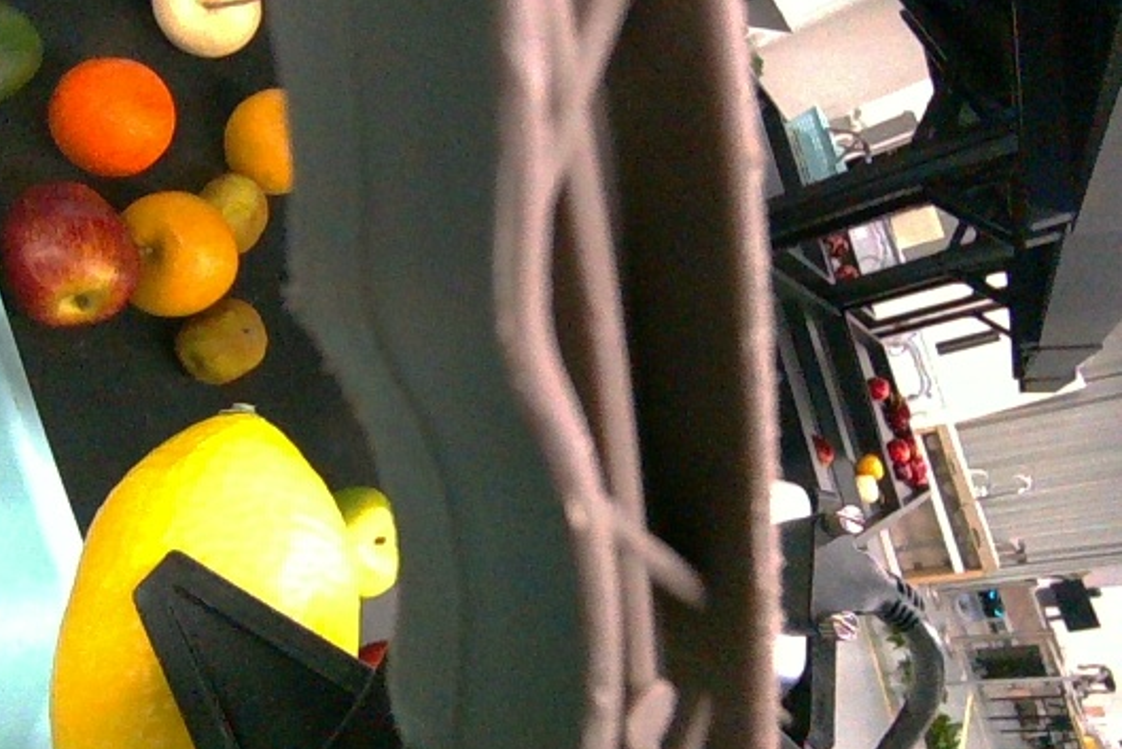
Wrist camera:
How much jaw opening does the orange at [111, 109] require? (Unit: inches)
about 2.9 inches

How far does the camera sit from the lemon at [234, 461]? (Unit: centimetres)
about 14.3 centimetres

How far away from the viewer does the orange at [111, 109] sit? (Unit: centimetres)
about 51.8 centimetres

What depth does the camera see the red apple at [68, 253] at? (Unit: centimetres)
about 45.8 centimetres

